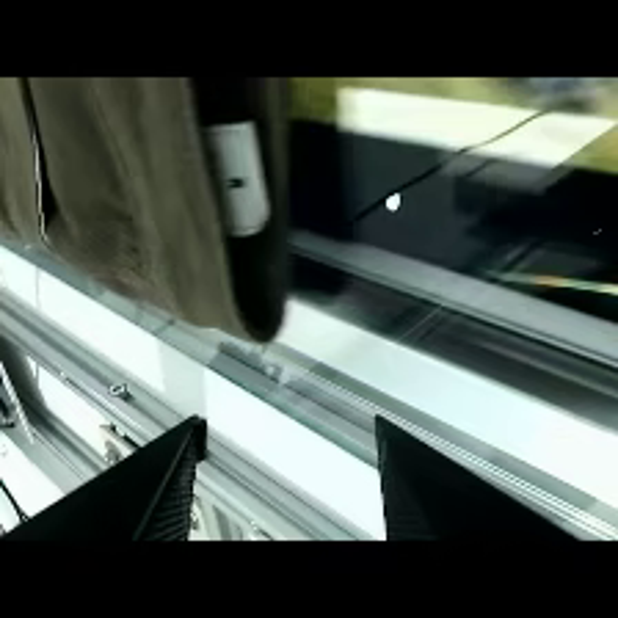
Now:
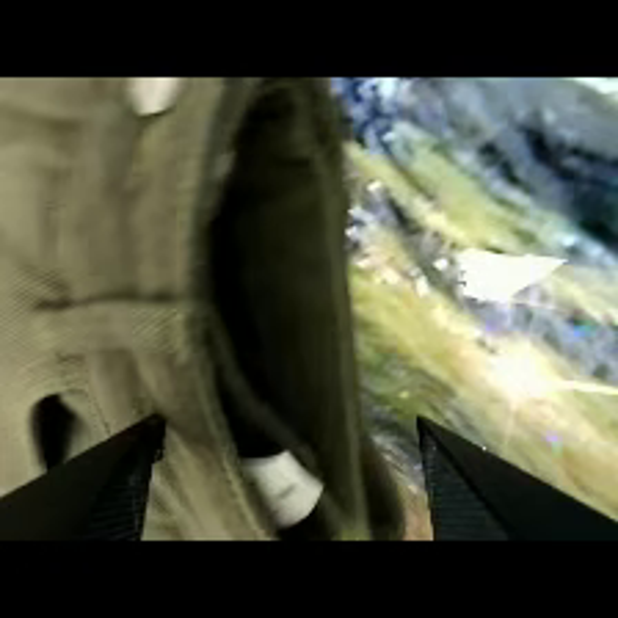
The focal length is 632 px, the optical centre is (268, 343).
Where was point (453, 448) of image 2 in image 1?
on the gripper
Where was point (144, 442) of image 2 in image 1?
on the gripper
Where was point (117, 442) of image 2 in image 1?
on the gripper
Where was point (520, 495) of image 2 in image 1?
on the gripper
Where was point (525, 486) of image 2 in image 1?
on the gripper
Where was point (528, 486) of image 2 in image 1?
on the gripper
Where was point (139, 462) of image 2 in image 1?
on the gripper
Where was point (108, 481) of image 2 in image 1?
on the gripper
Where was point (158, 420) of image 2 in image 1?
on the gripper
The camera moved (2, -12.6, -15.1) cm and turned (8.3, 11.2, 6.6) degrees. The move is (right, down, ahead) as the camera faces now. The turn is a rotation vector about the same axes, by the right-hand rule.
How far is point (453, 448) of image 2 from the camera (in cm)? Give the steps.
In image 1: it moves with the camera, so can't triangulate
Depth ≈ 17.1 cm
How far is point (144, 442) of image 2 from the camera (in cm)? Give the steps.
In image 1: it moves with the camera, so can't triangulate
Depth ≈ 18.0 cm
